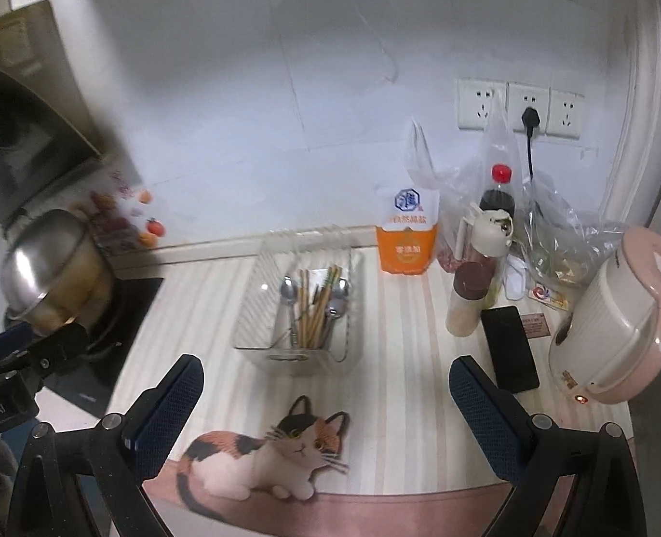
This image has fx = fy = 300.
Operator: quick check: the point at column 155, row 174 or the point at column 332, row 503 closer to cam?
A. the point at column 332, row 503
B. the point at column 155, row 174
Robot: A.
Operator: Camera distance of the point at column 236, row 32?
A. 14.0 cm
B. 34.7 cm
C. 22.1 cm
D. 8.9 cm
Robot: B.
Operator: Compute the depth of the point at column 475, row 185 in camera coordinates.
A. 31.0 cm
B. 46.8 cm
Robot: B.
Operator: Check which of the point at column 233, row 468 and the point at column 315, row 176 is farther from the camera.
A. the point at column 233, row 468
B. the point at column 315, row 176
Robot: B.
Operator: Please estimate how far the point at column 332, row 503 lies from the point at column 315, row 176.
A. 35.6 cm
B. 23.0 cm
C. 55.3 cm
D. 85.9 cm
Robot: C.
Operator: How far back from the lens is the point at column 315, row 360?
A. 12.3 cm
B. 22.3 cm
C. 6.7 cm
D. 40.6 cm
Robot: D.
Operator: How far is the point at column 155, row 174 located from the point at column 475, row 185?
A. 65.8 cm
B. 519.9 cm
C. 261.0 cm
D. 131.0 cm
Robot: A.
